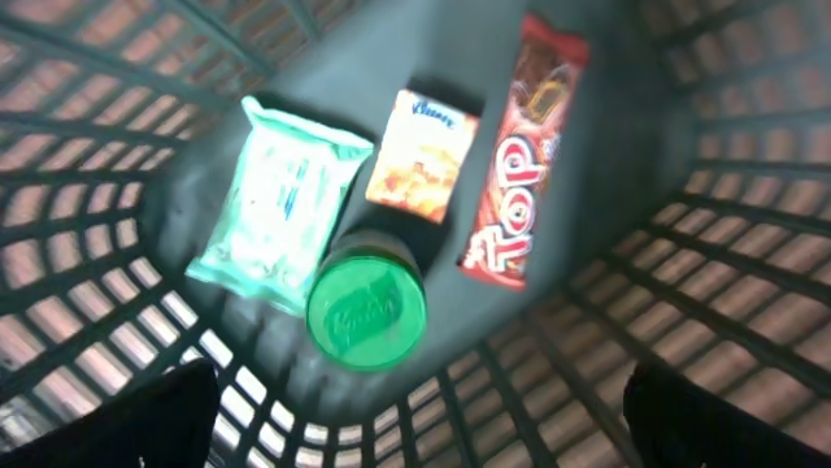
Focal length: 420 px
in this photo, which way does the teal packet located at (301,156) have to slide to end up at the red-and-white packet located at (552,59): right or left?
right

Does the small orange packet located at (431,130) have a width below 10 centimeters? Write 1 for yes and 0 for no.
1

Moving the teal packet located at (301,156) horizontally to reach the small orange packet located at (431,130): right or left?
right

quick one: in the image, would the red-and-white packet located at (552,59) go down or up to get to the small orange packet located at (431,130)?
down

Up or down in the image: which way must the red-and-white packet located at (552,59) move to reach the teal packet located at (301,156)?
down

